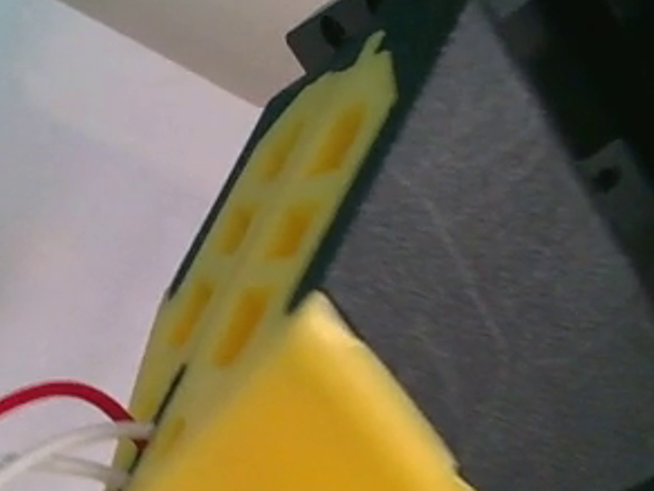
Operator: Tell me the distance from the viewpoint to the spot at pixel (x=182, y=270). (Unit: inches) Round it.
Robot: 5 in.
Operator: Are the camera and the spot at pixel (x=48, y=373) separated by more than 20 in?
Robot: Nope.
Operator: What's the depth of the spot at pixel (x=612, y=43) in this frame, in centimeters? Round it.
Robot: 10 cm.
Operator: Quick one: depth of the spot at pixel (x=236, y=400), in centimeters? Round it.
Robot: 8 cm.
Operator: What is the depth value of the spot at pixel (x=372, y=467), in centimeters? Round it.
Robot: 8 cm.
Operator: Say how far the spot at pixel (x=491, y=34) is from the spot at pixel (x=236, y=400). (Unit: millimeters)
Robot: 43 mm.
